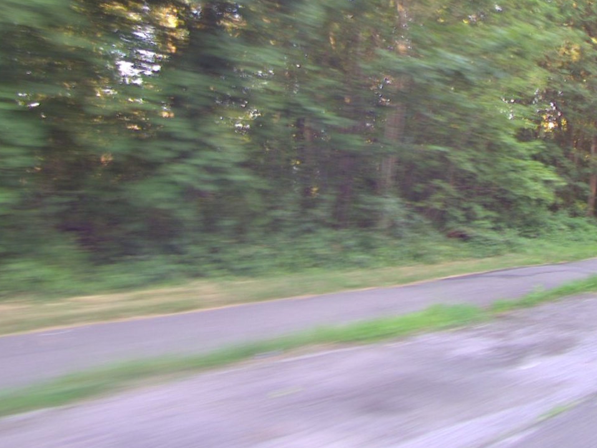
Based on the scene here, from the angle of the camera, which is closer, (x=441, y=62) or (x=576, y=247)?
(x=441, y=62)

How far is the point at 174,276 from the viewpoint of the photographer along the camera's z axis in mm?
9715

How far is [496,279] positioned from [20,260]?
788cm

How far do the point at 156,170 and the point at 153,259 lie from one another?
136cm

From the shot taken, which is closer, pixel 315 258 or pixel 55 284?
pixel 55 284

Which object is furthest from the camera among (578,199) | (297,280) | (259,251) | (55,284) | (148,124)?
(578,199)

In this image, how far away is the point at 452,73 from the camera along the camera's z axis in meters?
12.5

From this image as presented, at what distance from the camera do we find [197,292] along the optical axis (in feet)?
29.2

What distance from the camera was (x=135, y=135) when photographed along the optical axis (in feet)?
34.3

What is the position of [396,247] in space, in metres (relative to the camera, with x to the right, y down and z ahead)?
(2.15, 0.48, 13.68)

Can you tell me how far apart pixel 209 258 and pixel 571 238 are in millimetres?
11980

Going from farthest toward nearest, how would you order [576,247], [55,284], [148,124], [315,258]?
[576,247] > [315,258] > [148,124] > [55,284]

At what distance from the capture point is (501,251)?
15.4m

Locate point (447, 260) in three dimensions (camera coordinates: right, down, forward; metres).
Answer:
(3.29, 0.76, 13.73)

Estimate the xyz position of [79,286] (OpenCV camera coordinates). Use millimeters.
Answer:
(-3067, 844, 8715)

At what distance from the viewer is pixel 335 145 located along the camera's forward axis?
12.5 meters

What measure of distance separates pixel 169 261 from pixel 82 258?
5.19 feet

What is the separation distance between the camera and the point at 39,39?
26.6ft

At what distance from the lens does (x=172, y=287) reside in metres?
9.15

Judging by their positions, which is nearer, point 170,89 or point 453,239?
point 170,89

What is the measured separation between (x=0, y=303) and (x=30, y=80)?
9.14 ft

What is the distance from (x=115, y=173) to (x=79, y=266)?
2605mm

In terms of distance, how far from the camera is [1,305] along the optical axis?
305 inches
